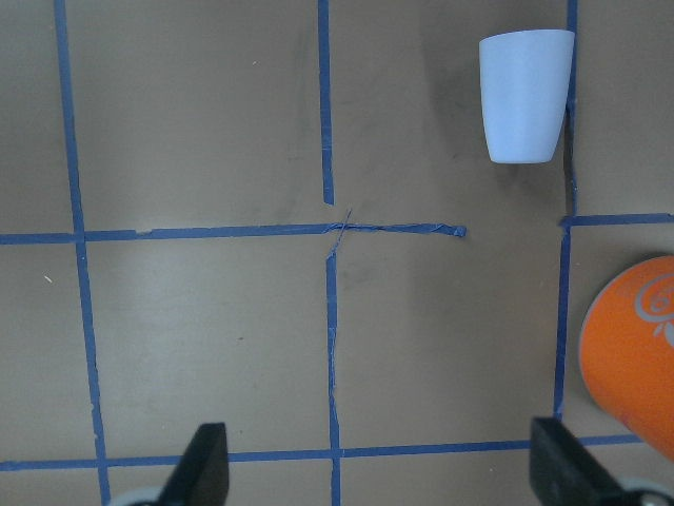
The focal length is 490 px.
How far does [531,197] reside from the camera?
482 millimetres

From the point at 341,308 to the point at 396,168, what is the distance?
0.488 ft

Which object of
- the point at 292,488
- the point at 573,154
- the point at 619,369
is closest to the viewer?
the point at 619,369

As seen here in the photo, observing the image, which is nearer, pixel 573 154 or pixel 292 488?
pixel 573 154

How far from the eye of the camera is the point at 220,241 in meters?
0.479

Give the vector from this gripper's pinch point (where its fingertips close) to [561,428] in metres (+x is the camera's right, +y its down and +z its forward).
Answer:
(0.050, -0.010, -0.026)

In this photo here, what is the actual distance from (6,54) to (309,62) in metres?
0.280

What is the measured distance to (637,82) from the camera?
470 mm

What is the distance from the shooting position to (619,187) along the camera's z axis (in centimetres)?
48.3

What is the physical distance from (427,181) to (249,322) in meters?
0.225

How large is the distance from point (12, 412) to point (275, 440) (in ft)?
0.888

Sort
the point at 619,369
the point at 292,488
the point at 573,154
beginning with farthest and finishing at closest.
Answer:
1. the point at 292,488
2. the point at 573,154
3. the point at 619,369

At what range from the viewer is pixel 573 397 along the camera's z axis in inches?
20.17

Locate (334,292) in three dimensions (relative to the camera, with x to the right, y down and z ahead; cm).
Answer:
(-0.4, 3.8, 48.9)

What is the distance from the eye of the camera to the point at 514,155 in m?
0.424

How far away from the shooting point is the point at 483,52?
42.5 cm

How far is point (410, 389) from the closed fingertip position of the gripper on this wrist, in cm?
36.0

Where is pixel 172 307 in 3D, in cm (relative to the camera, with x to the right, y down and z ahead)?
(-16.6, 5.2, 48.7)

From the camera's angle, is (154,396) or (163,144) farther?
(154,396)

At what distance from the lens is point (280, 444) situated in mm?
510

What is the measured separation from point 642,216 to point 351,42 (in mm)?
335

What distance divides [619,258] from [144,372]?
1.622 ft

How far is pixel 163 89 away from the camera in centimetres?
45.8

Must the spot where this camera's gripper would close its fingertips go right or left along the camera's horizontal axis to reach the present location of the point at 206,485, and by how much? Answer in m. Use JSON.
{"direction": "left", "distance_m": 0.046}

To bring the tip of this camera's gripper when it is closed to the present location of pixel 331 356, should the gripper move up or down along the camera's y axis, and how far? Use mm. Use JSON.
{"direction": "down", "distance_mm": 46}

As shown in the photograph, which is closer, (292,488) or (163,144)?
(163,144)

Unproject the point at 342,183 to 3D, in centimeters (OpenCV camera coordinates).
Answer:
(0.4, -6.9, 47.5)
